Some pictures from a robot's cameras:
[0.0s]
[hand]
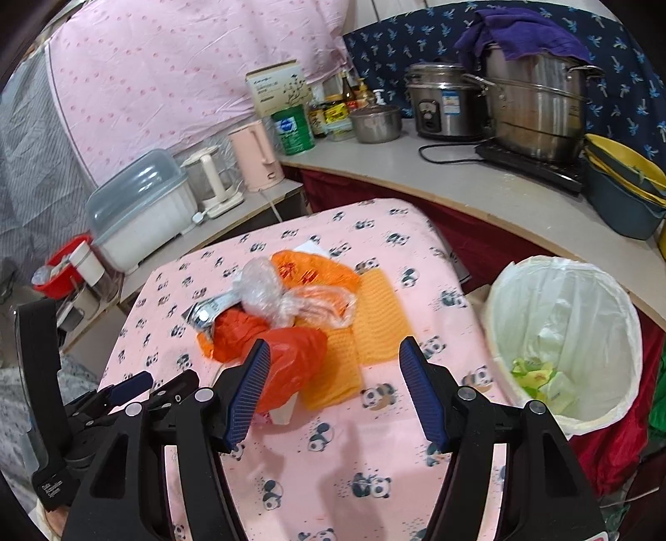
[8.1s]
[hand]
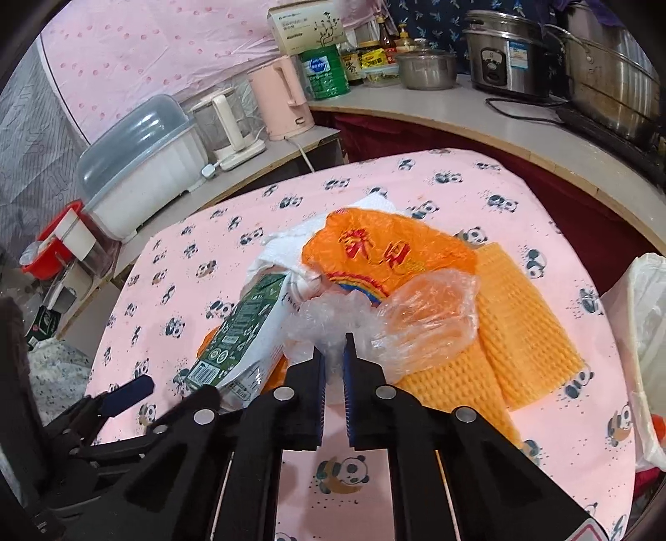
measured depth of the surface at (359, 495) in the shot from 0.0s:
16.9 cm
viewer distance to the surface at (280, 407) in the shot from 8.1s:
7.1 cm
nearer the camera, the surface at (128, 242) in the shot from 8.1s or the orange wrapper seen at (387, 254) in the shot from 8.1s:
the orange wrapper seen at (387, 254) in the shot from 8.1s
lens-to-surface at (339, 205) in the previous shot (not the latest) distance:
88.3 cm
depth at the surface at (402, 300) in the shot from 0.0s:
32.1 cm
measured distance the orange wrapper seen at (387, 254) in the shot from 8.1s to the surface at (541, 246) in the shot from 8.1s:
16.1 cm
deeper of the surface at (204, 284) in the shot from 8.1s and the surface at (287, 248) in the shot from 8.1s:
the surface at (204, 284) in the shot from 8.1s
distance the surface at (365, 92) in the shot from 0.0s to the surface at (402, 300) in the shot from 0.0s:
104.1 cm
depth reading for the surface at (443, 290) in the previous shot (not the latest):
30.7 cm
